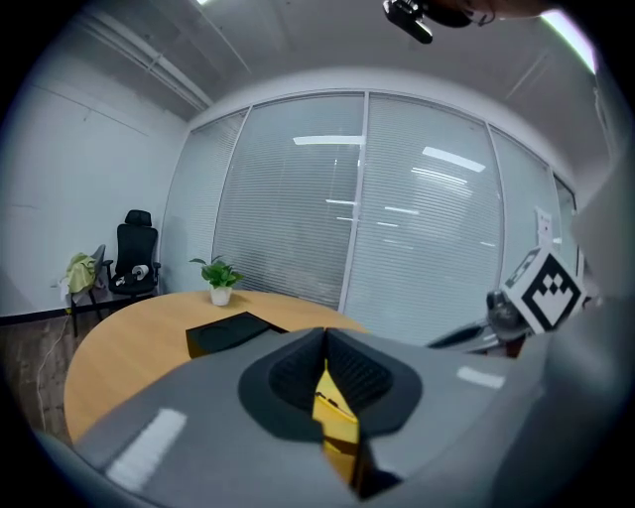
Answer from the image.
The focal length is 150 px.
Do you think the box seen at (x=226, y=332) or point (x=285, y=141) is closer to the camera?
The box seen at (x=226, y=332) is closer.
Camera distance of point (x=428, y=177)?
Maybe 79 centimeters.
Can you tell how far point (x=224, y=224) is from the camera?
The depth is 109 centimeters.
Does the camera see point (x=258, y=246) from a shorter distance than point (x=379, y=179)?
No
